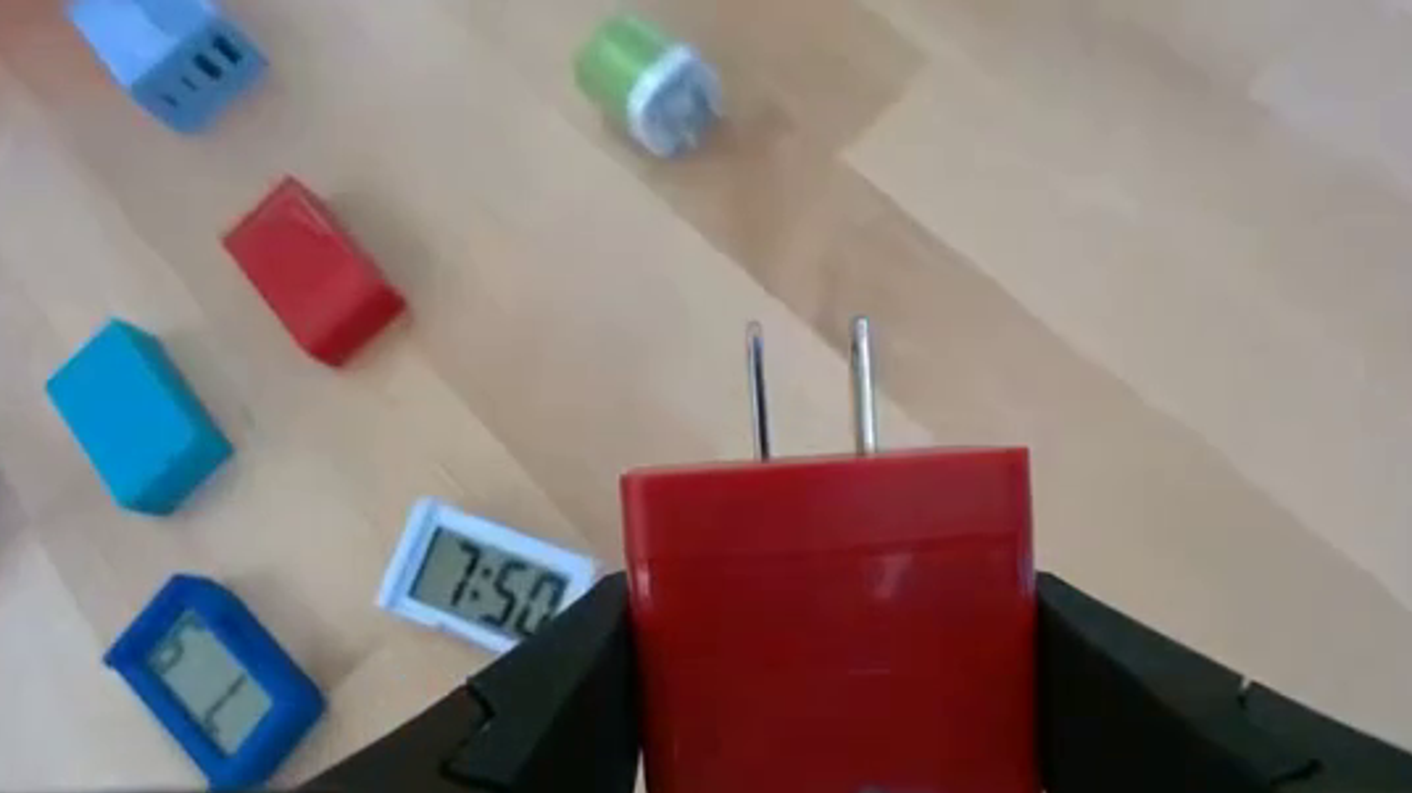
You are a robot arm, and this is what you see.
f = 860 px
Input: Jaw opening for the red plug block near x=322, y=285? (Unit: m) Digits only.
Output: 0.033
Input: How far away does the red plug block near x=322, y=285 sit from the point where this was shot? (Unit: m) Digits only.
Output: 0.279
